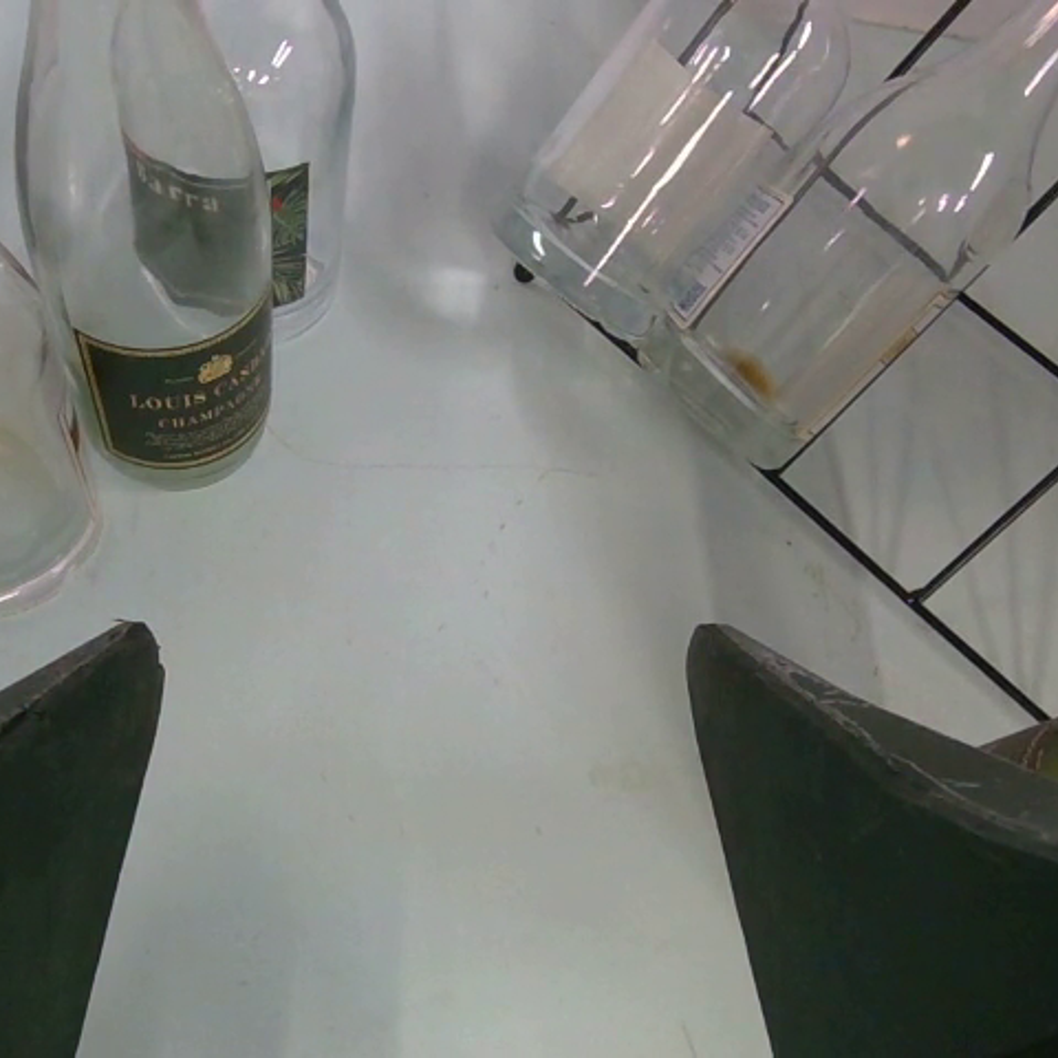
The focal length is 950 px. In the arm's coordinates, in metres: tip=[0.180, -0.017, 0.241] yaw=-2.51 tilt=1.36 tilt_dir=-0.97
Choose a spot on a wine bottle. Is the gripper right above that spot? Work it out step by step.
Wine bottle: at (133, 133)
Where the gripper would land: (335, 863)
Error right in the image ≈ -0.073 m
Error up in the image ≈ 0.171 m
Image right, in the arm's axes = (cos(yaw), sin(yaw)) = (cos(-2.51), sin(-2.51)) = (-0.807, -0.590)
Image up, in the arm's axes = (-sin(yaw), cos(yaw)) = (0.590, -0.807)
Move = error right × image right + error up × image up = -0.073 × (-0.807, -0.590) + 0.171 × (0.590, -0.807) = (0.160, -0.095) m
Goal = tip + move = (0.180, -0.017) + (0.160, -0.095) = (0.340, -0.112) m
Distance to move = √(0.160² + (-0.095)²) = 0.186 m
Lined up (within 0.02 m)? 0.186 ≥ 0.02, so no
